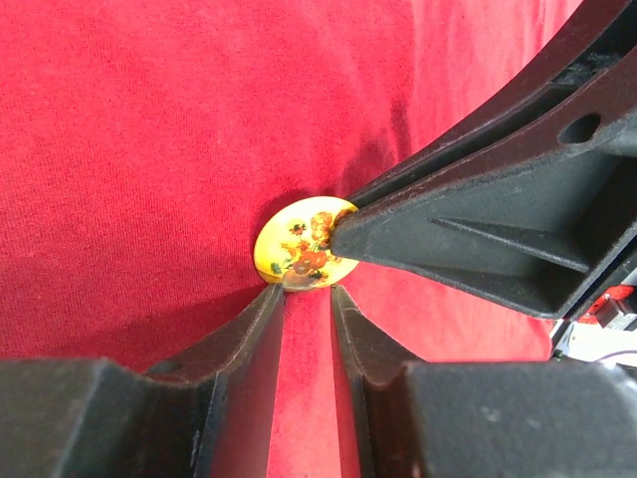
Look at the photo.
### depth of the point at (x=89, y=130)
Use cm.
9.5 centimetres from the camera.

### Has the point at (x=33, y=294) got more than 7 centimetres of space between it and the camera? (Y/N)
Y

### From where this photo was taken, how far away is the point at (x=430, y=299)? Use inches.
Close to 9.6 inches.

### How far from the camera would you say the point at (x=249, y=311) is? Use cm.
About 11.3 centimetres from the camera.

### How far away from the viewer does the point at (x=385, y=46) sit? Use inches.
Somewhere near 6.5 inches.

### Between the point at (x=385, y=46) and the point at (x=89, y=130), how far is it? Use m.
Around 0.123 metres.

